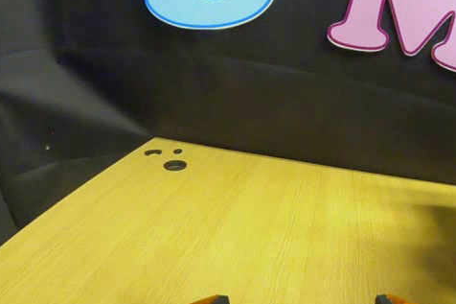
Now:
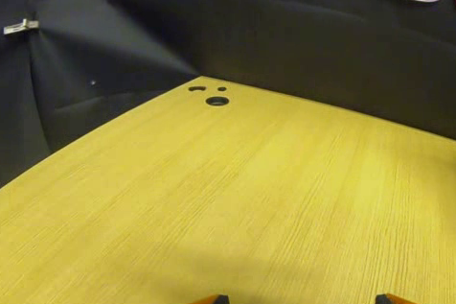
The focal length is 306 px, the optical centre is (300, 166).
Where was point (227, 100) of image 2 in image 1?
[185, 163]
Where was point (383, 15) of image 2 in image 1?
[332, 68]
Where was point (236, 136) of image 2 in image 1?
[201, 200]
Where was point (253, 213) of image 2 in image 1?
[233, 278]
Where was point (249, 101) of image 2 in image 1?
[207, 162]
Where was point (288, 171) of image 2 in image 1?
[258, 231]
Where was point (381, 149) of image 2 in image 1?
[341, 197]
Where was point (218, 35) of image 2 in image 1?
[170, 96]
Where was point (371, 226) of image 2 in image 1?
[345, 276]
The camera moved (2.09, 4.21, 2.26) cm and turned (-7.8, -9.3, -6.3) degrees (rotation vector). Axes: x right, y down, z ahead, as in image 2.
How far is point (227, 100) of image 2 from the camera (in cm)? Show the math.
Same point in image 1: (185, 163)
Lens distortion: too large to triangulate
Depth ≈ 69.1 cm
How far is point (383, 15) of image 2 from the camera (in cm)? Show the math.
Same point in image 1: (332, 68)
Lens distortion: too large to triangulate
Depth ≈ 50.8 cm
